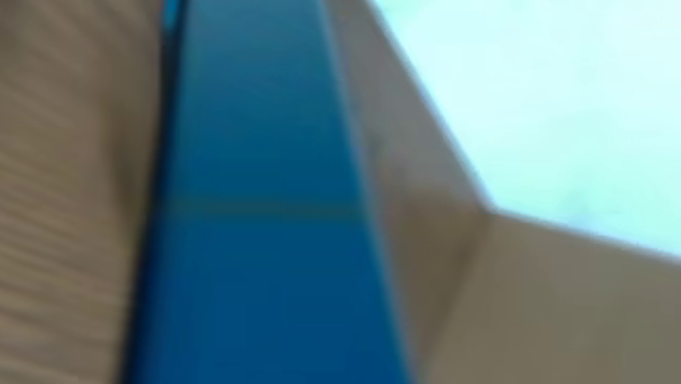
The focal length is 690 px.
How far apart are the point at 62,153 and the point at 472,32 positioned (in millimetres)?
355

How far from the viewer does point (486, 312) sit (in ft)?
3.295

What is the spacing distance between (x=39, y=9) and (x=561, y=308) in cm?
83.7

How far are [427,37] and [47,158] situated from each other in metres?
0.368

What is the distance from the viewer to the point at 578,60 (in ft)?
1.827

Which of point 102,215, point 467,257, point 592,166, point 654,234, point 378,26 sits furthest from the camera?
point 467,257

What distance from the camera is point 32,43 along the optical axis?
0.952 feet

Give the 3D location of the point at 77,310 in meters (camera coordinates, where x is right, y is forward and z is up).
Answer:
(-0.144, 0.355, -0.064)

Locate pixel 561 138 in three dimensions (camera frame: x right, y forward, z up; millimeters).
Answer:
(209, 725, 49)

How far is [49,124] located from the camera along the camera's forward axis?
0.309 metres

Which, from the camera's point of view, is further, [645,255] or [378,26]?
[645,255]

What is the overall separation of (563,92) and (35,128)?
1.488 ft

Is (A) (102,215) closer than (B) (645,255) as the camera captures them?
Yes

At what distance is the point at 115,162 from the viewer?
0.354 meters

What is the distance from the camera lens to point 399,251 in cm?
77.8

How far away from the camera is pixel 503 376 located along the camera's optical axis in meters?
0.962

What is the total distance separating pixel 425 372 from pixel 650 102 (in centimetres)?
53.5

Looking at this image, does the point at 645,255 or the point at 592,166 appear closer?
the point at 592,166

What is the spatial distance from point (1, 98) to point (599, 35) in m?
0.393

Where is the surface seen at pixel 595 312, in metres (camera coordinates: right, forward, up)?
(0.326, 0.957, -0.161)

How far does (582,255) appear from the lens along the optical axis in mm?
994

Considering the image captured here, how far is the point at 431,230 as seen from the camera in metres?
0.854

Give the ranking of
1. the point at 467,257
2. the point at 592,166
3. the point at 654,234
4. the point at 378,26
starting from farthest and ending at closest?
1. the point at 467,257
2. the point at 654,234
3. the point at 592,166
4. the point at 378,26
